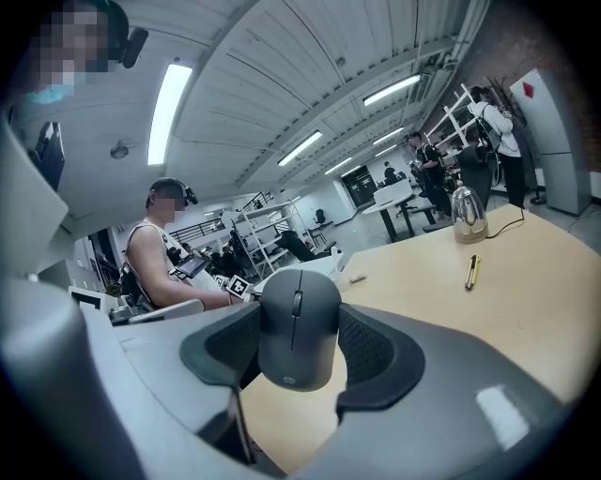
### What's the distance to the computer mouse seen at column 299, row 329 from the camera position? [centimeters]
The depth is 8.3 centimeters.

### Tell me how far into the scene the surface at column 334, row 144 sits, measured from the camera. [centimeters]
Somewhere near 370.7 centimeters.

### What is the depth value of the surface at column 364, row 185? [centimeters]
That's 490.7 centimeters.

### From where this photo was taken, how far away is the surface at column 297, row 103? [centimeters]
Roughly 181.5 centimeters.

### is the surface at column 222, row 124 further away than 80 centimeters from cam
Yes

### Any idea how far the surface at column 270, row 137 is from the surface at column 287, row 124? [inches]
Estimated: 16.4 inches.

